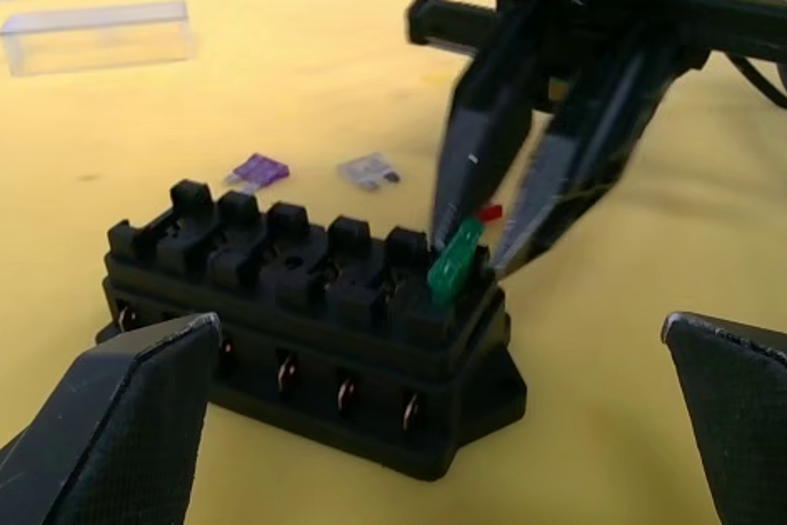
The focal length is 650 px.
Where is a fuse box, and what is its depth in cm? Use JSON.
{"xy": [309, 327], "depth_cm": 13.4}
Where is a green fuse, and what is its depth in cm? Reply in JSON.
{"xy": [451, 264], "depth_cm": 13.1}
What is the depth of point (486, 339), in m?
0.137
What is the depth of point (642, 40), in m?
0.151
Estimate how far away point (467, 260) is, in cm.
13.3
